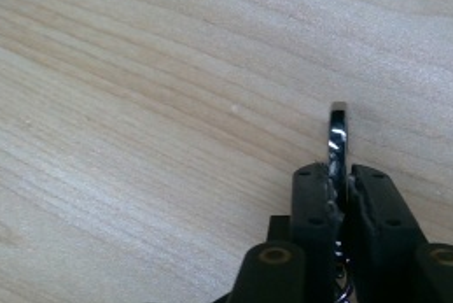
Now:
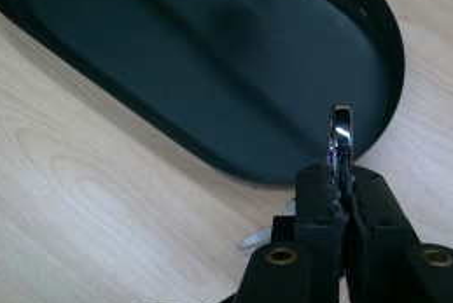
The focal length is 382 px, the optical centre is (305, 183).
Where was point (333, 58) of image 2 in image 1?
out of view
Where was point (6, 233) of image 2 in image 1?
out of view
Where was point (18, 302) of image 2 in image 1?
out of view
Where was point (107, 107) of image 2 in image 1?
out of view
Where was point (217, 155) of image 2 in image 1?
out of view
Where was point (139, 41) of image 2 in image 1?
out of view
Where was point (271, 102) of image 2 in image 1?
out of view
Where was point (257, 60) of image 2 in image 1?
out of view
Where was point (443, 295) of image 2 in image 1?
on the gripper
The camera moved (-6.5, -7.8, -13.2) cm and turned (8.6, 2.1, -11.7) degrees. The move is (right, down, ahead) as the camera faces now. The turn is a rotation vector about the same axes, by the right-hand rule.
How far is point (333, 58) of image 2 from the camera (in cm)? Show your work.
Same point in image 1: out of view, so can't triangulate
Depth ~ 25.9 cm
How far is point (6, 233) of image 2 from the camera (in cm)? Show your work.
Same point in image 1: out of view, so can't triangulate
Depth ~ 23.6 cm
